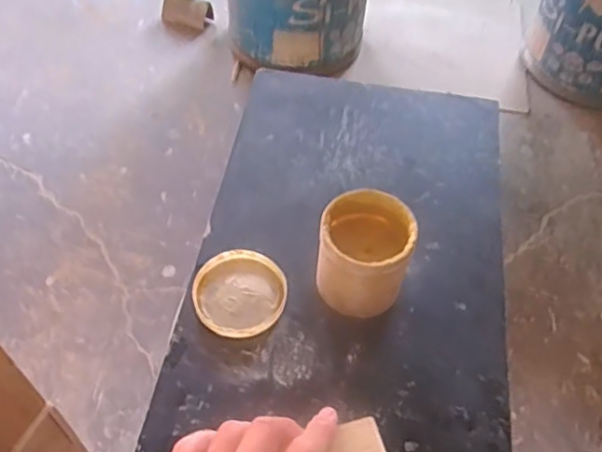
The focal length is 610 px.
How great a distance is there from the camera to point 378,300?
1.794ft

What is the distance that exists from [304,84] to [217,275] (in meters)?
0.290

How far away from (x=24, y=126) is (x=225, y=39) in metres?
0.468

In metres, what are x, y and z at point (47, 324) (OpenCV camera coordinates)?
(-0.395, 0.153, 0.952)

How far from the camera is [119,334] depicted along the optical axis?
3.119 ft

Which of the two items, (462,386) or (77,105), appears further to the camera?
(77,105)

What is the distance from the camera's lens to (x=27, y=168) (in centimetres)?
115.0

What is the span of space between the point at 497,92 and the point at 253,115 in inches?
30.87

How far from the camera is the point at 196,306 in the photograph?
558 mm

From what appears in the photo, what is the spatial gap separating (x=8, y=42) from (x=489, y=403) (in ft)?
4.245

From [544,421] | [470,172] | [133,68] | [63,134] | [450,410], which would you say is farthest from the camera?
[133,68]

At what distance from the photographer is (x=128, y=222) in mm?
1089

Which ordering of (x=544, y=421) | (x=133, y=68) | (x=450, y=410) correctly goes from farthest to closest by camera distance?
(x=133, y=68)
(x=544, y=421)
(x=450, y=410)

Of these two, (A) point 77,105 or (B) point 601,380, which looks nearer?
(B) point 601,380

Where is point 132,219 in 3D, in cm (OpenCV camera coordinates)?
(-30.1, -1.1, 109.2)

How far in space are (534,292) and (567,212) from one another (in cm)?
19.8

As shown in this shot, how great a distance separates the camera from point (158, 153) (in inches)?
46.39

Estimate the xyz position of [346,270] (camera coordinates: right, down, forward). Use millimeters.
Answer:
(38, 37, 508)

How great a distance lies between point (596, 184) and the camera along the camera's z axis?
117.0 cm

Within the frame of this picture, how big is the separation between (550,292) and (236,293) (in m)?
0.656

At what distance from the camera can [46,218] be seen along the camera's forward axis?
3.552 ft

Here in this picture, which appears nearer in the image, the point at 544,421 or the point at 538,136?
the point at 544,421

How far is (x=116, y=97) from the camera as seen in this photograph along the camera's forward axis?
1.263 meters
